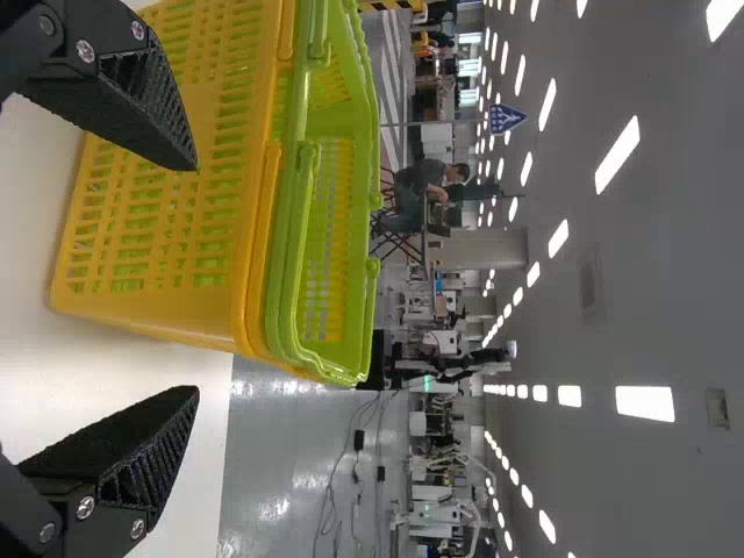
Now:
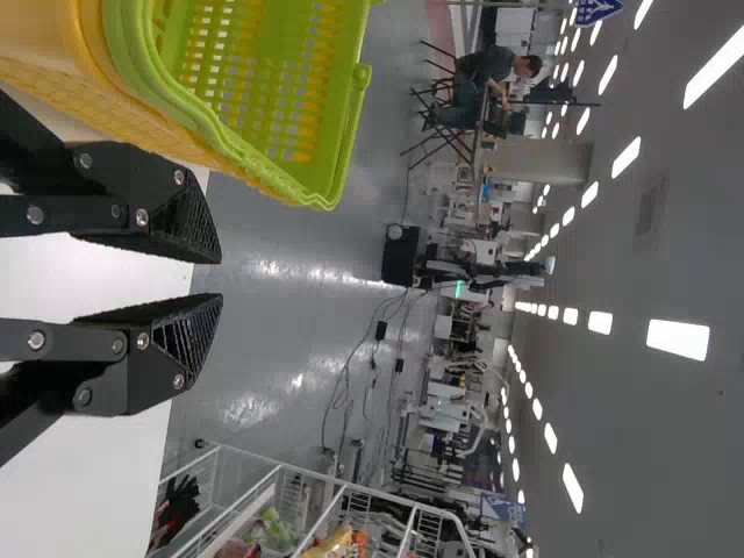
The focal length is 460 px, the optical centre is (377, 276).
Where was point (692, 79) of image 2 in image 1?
[599, 166]
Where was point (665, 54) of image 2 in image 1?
[571, 149]
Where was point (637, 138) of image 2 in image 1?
[565, 221]
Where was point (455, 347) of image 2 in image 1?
[432, 442]
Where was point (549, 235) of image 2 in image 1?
[503, 316]
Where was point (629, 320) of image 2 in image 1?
[596, 390]
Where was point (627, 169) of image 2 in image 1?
[561, 248]
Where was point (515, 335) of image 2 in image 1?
[489, 420]
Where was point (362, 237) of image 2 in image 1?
hidden
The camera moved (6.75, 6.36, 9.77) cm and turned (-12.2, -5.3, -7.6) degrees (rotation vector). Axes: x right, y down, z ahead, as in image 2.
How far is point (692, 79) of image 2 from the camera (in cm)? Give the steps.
In image 1: (599, 166)
Lens distortion: small
With the camera's turn undone = (599, 166) rotated by (12.2, 5.3, 7.6) degrees = (695, 85)
Parallax in y = 85 − 79 = 6 px, too small to triangulate
Estimated depth ≈ 441.5 cm
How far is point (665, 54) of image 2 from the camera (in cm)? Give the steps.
In image 1: (571, 149)
Lens distortion: small
With the camera's turn undone = (571, 149) rotated by (12.2, 5.3, 7.6) degrees = (667, 61)
Parallax in y = 61 − 54 = 7 px, too small to triangulate
Estimated depth ≈ 532.0 cm
